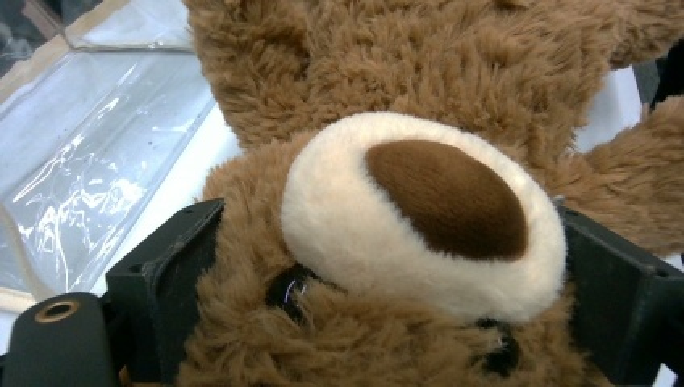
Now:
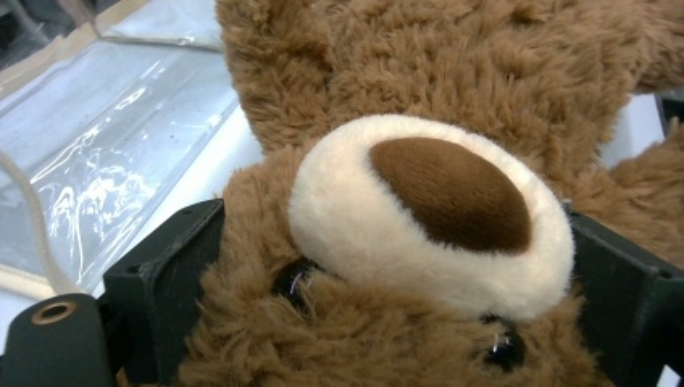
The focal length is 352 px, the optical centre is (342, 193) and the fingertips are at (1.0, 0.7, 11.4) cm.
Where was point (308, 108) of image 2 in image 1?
[287, 98]
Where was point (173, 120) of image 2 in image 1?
[151, 126]
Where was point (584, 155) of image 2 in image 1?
[563, 141]
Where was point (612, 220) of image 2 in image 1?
[589, 205]
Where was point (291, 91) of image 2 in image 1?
[268, 80]
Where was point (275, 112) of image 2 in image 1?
[251, 102]
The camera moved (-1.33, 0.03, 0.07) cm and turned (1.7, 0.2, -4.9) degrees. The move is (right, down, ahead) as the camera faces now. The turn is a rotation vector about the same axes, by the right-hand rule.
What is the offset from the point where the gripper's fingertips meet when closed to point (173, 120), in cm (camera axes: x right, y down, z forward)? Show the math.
In image 1: (151, 126)
Lens distortion: small
Corrected for the turn = (151, 126) rotated by (-1.7, -0.2, 4.9) degrees = (156, 121)
Shift in x = 156 - 173 = -17 px
Pixels from centre = 156 - 342 = -186 px
Depth = (focal length * move right - pixels from centre * move ahead) / shift = (352 * (-1.33) - (-186) * 0.07) / (-17) = (-468.16 - (-13.02)) / (-17) = -455.14 / (-17) = 26.8 cm
Right of the camera ≈ -13.0 cm
Down from the camera ≈ -5.7 cm
From the fingertips = (right, down, depth) - fingertips = (-13.0, -5.7, 26.8) - (1.0, 0.7, 11.4) = (-14.0, -6.4, 15.4) cm
Between the fingers? no
